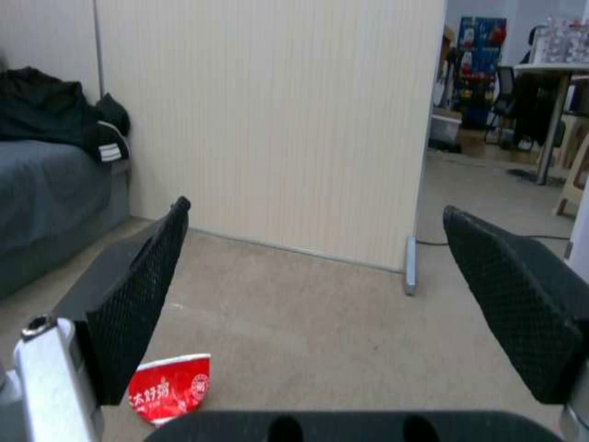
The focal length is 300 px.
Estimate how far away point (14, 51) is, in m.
1.250
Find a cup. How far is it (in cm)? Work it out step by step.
Position in the image: (169, 387)
Edges: (128, 397), (209, 380)
Apparent size = √((209 - 128)² + (397 - 380)²) = 83 px
Physical size ≈ 14.8 cm
Distance from the camera = focal length · physical size / apparent size = 300 · 14.8 / 83 = 53.5 cm
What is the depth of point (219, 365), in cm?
69.0
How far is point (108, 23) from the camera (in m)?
1.157
